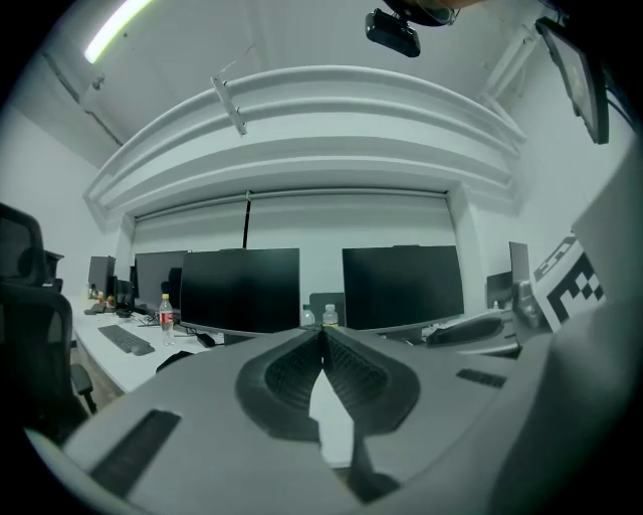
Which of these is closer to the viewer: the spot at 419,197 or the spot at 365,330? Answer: The spot at 365,330.
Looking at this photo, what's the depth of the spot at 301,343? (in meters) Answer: 0.080 meters.
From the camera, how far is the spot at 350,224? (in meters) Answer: 1.061 meters.
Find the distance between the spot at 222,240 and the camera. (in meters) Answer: 1.049 meters.
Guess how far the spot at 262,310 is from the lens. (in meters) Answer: 0.482 meters.
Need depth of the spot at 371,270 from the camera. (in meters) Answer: 0.535 meters.
